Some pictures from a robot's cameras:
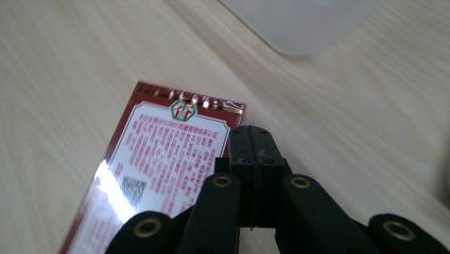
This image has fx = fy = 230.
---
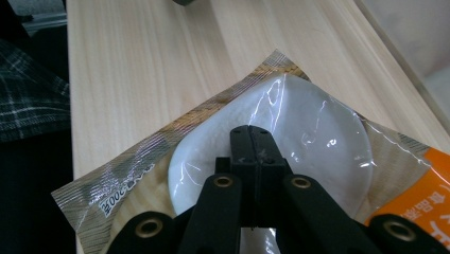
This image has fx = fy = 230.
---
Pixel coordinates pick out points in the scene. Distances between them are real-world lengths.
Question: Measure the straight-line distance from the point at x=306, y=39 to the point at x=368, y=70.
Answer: Approximately 4.9 centimeters

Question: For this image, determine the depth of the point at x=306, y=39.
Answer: Approximately 16.9 centimeters

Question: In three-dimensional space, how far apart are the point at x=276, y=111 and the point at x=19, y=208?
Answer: Approximately 17.2 centimeters

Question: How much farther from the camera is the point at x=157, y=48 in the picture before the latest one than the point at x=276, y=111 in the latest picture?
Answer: 4.1 centimeters

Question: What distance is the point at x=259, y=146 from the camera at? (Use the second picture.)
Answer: Approximately 8.6 centimeters

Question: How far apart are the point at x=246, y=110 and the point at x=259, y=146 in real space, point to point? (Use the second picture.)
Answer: Approximately 3.3 centimeters

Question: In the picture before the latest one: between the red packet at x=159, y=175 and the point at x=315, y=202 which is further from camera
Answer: The red packet at x=159, y=175

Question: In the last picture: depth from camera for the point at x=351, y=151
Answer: Approximately 11.1 centimeters

